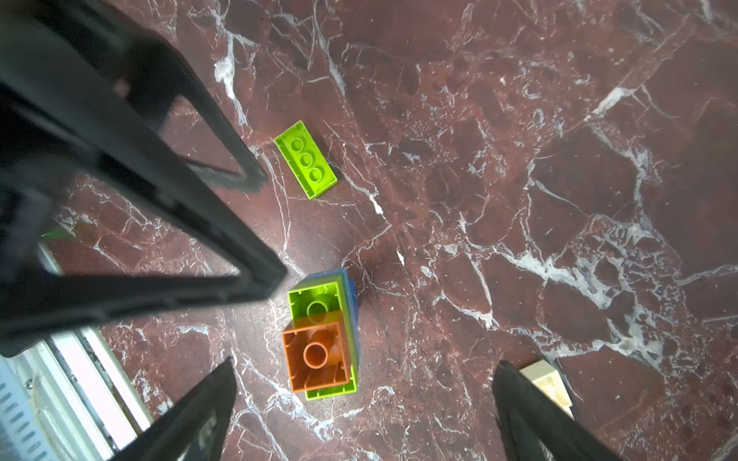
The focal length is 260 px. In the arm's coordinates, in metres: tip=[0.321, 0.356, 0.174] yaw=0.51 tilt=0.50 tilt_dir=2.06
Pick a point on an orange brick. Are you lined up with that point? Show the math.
Orange brick: at (315, 355)
Spot straight below the gripper: (361, 288)
Gap right in the picture ~ -0.026 m
Gap up in the picture ~ -0.014 m
Picture right, in the arm's axes = (cos(yaw), sin(yaw)) = (cos(0.51), sin(0.51)) = (0.873, 0.488)
Picture up, in the arm's axes = (-sin(yaw), cos(yaw)) = (-0.488, 0.873)
Move = gap right * picture right + gap up * picture up = -0.026 * (0.873, 0.488) + (-0.014) * (-0.488, 0.873) = (-0.016, -0.025) m
Goal = tip + move = (0.321, 0.356) + (-0.016, -0.025) = (0.305, 0.331) m
Distance to move = sqrt((-0.016)**2 + (-0.025)**2) = 0.030 m
Lined up (within 0.02 m)? 0.030 >= 0.02, so no
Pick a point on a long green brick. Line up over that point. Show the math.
Long green brick: at (305, 166)
Spot straight below the gripper: (361, 288)
Gap right in the picture ~ -0.055 m
Gap up in the picture ~ 0.110 m
Picture right, in the arm's axes = (cos(yaw), sin(yaw)) = (cos(0.51), sin(0.51)) = (0.873, 0.488)
Picture up, in the arm's axes = (-sin(yaw), cos(yaw)) = (-0.488, 0.873)
Move = gap right * picture right + gap up * picture up = -0.055 * (0.873, 0.488) + 0.110 * (-0.488, 0.873) = (-0.102, 0.069) m
Goal = tip + move = (0.321, 0.356) + (-0.102, 0.069) = (0.219, 0.425) m
Distance to move = sqrt((-0.102)**2 + 0.069**2) = 0.123 m
Already lined up (within 0.02 m)? 0.123 >= 0.02, so no
